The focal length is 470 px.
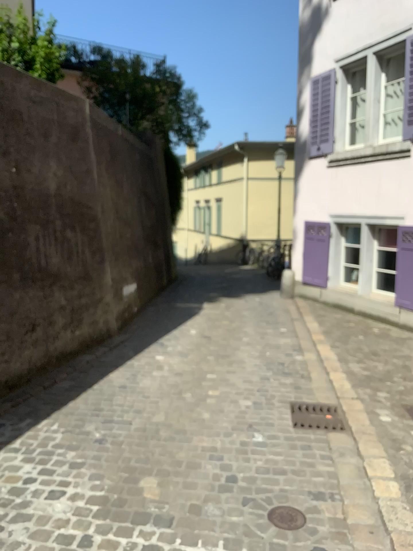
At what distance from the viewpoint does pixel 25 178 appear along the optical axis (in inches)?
164

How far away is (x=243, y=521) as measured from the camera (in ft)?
7.25

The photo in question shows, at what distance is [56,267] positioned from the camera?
4.51 m

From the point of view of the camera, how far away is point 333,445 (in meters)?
2.98

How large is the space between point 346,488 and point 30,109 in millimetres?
4004

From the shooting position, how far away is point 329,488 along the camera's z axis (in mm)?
2492

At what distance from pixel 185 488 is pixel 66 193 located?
3310mm

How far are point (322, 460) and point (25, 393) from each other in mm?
2327

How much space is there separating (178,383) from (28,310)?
4.75ft

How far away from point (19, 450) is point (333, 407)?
2.26 meters

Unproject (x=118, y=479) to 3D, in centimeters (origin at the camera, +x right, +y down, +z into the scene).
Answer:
(-48, 111, 251)

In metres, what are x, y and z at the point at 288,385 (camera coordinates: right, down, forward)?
(0.72, 0.99, 4.14)

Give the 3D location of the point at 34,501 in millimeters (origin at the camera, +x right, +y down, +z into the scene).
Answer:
(-860, 1132, 2324)

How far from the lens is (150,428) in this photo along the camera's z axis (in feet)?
10.4

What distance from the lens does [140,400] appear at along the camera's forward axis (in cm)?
367

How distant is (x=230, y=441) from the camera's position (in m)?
3.02

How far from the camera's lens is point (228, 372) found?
4469mm
